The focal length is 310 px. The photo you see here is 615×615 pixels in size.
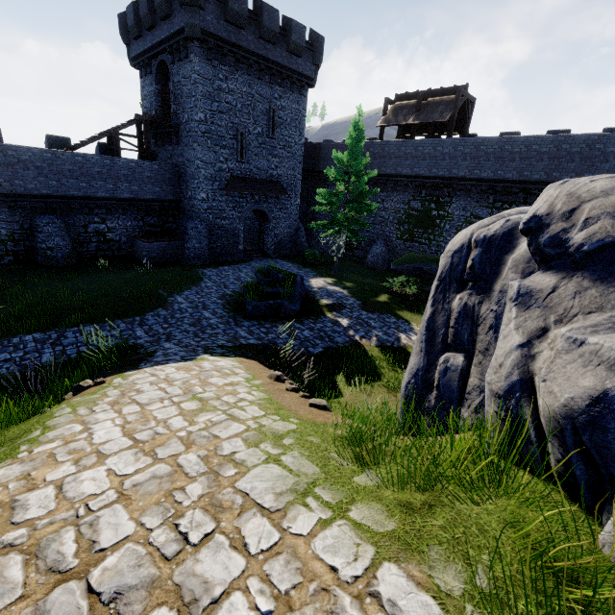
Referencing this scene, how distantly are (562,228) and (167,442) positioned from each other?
4.64 m

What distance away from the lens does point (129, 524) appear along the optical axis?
6.81ft

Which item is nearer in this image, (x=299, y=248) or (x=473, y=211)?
(x=473, y=211)

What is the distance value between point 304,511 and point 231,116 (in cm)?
2506

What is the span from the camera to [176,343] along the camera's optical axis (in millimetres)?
9859

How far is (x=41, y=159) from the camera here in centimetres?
1786

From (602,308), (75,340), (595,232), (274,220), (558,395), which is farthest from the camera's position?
(274,220)

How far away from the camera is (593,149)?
56.1ft

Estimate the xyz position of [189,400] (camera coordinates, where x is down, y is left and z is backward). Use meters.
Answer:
(1.32, 1.67, -4.36)

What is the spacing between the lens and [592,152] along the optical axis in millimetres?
17156

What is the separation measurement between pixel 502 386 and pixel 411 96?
29799 mm

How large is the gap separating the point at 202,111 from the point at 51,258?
13.3m

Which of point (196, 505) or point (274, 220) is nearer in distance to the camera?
point (196, 505)

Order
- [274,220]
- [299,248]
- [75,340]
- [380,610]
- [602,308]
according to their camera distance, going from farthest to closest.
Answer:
[299,248] > [274,220] > [75,340] > [602,308] > [380,610]

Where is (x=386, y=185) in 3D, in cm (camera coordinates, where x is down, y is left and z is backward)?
(-1056, -688, -2670)

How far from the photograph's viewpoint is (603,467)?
6.78ft

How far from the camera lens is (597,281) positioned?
2.81 metres

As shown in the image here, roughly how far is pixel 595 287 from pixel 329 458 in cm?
287

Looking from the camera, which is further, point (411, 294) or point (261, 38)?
point (261, 38)

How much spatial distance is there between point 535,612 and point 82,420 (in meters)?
4.46

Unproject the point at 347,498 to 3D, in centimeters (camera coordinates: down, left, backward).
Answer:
(142, -30, -228)

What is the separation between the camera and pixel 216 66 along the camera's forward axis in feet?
65.5

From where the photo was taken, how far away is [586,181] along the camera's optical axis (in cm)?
347
